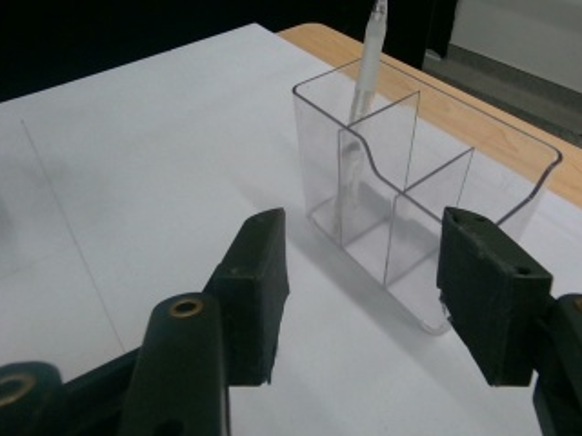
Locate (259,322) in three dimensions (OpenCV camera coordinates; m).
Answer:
(-0.006, 0.020, 0.076)

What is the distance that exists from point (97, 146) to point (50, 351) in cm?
19.8

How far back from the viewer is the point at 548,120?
1.393 meters

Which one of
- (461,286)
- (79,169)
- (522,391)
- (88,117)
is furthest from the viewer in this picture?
(88,117)

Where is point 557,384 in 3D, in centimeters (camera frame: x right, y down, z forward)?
(4.5, 2.8, 6.3)

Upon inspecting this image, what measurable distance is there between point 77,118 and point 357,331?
0.345 m

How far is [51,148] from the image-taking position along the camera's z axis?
0.375 m

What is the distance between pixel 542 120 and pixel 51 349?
1.646 m

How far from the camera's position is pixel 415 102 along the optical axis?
8.55 inches

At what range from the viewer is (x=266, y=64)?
0.454m

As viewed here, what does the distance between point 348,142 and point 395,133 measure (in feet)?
0.152

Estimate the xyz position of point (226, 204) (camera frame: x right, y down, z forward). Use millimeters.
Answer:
(-48, -10, 306)

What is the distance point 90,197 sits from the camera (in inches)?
12.80

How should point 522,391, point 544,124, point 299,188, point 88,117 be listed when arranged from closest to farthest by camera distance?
1. point 522,391
2. point 299,188
3. point 88,117
4. point 544,124

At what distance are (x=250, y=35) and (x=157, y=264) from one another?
1.178 feet

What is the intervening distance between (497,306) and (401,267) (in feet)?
0.445

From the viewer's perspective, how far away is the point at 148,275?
10.52 inches

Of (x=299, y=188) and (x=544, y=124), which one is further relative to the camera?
(x=544, y=124)

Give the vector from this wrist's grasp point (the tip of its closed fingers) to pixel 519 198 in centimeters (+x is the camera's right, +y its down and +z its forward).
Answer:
(9.4, -1.6, 7.6)

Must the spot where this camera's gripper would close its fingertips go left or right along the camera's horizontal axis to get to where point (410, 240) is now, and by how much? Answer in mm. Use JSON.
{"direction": "right", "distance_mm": 38}

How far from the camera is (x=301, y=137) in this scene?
0.234 m

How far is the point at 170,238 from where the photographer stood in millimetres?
288

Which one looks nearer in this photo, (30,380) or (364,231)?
(30,380)

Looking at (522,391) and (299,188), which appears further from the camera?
(299,188)

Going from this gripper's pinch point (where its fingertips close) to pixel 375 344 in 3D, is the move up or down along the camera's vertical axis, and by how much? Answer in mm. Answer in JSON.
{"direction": "down", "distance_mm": 64}

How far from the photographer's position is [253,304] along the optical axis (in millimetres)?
75

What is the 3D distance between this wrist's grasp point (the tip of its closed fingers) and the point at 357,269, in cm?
14.6
